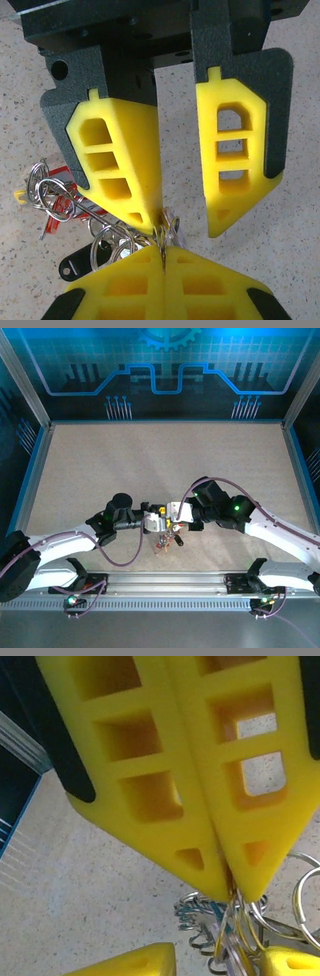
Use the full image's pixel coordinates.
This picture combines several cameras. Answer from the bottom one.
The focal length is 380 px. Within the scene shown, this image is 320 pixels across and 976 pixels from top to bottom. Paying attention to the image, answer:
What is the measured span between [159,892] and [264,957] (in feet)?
0.926

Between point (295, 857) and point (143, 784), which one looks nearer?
point (143, 784)

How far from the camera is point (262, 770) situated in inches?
14.46

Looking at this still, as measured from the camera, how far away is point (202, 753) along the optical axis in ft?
0.204

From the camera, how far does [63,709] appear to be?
0.064 meters

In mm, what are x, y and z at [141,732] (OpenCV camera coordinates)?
(-3, -15, 70)

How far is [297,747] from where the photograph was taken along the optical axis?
2.27 inches

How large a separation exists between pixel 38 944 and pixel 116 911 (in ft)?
0.385

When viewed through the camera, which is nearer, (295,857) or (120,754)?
(120,754)

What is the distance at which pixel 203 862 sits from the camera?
74 millimetres

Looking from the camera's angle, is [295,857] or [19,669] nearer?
[19,669]

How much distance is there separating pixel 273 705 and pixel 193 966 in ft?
0.843

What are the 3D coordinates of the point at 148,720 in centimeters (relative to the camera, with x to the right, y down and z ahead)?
(-0.2, -1.6, 6.5)

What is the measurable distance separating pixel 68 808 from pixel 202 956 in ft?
1.314

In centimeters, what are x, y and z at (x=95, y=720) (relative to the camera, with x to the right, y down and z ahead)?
(-1.0, -1.6, 6.3)

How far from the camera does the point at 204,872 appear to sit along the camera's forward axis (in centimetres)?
7.3

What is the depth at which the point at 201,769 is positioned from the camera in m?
0.064

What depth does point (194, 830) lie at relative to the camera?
0.069 m

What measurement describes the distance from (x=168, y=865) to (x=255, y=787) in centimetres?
30.1

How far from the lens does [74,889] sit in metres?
0.460

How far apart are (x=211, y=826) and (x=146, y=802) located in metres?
0.013
